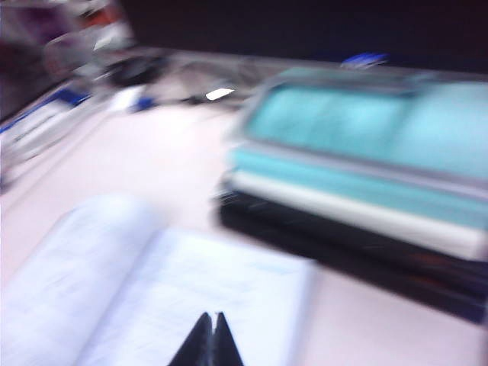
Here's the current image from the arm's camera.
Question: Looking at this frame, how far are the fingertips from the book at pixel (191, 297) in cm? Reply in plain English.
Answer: Right now, the book at pixel (191, 297) is 28.1 cm from the gripper tips.

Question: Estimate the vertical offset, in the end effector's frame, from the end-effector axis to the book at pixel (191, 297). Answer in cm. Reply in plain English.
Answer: In the gripper frame, the vertical correction needed to align with the book at pixel (191, 297) is 20.8 cm down.

